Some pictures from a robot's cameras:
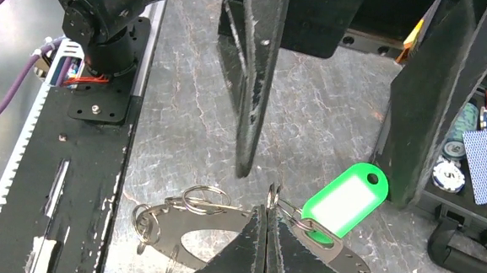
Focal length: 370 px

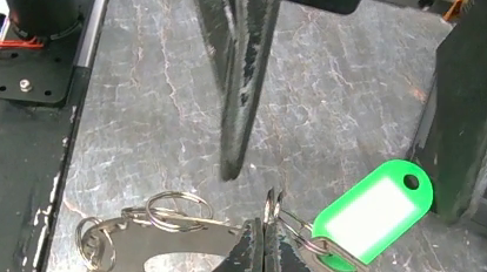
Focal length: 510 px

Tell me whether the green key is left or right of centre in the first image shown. right
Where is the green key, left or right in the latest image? right
